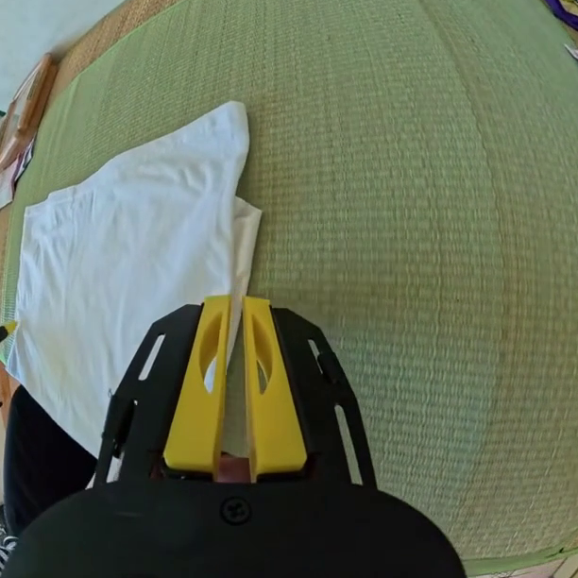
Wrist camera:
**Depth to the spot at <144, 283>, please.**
~0.260m.

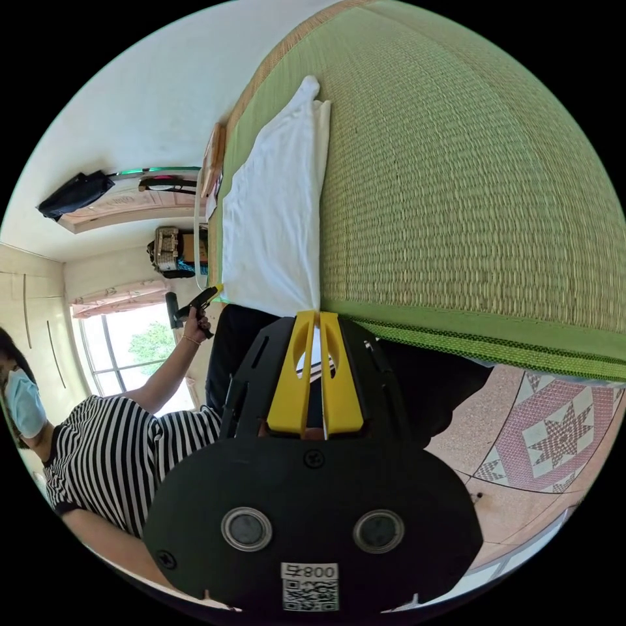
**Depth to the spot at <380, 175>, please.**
~0.133m.

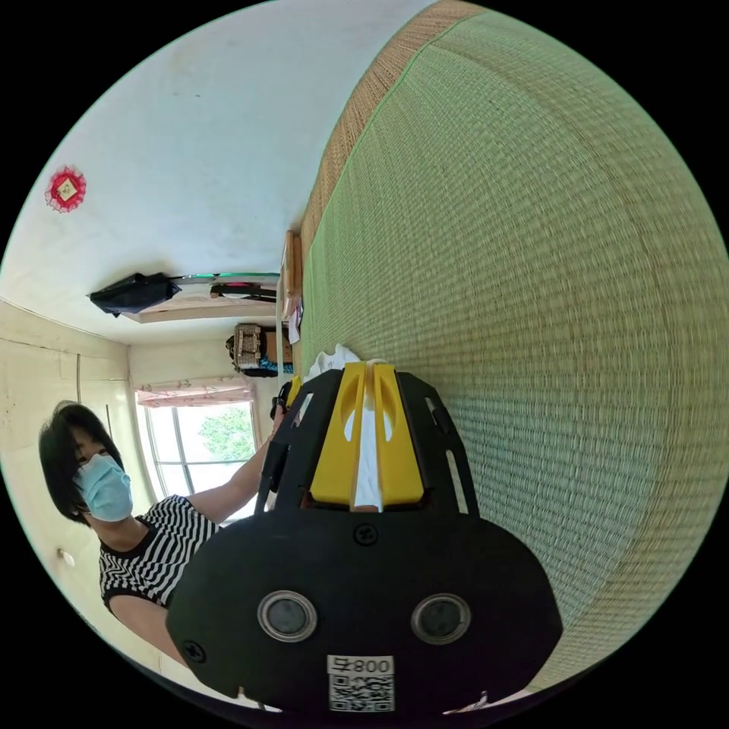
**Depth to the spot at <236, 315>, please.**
~2.056m.

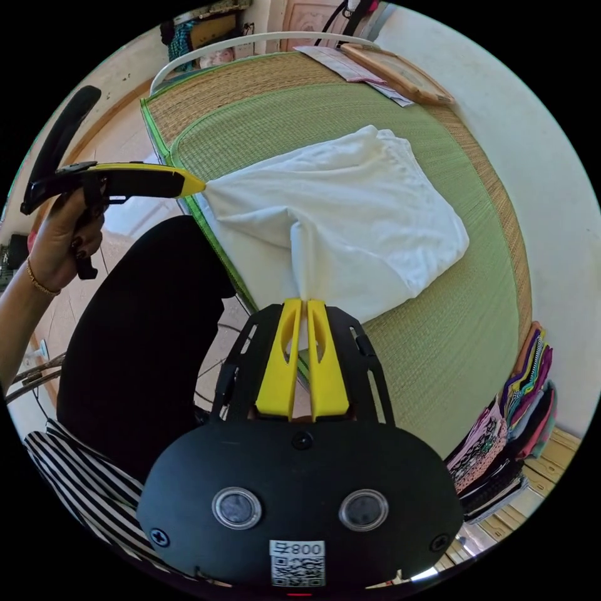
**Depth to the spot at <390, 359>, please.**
~0.235m.

